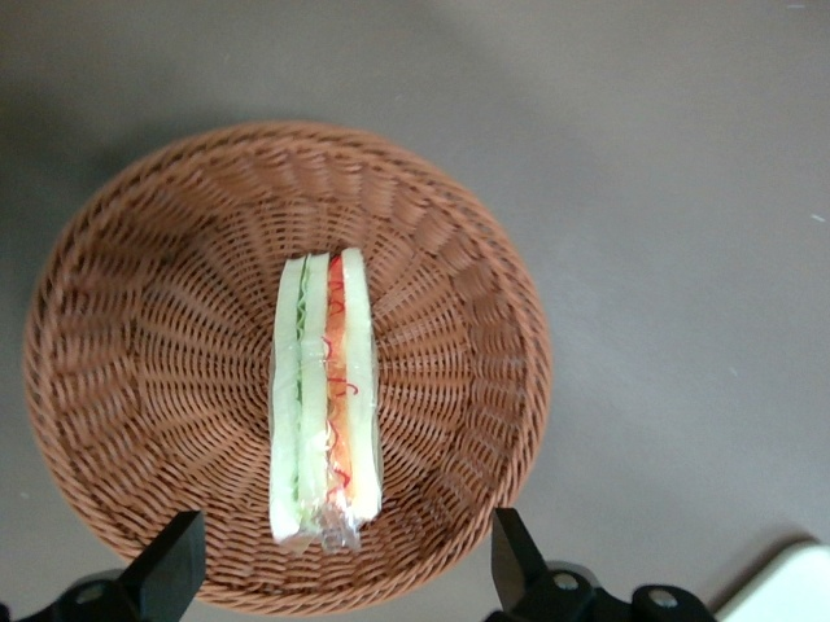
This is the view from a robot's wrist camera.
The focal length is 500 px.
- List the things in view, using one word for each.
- basket, sandwich, gripper, table
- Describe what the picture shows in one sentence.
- A plastic-wrapped sandwich lies in a round brown woven basket on a grey surface, with black gripper fingers at the bottom edge and part of a white object in the lower right corner.
- width of the sandwich at <326, 389> (cm)? Roughly is fine.
- 5 cm
- Let me know the length of the sandwich at <326, 389>. (Unit: cm) Roughly is fine.
- 16 cm
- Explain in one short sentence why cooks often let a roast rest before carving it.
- Resting helps the meat keep its juices when it is cut.
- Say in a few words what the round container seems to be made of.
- Woven wicker or rattan
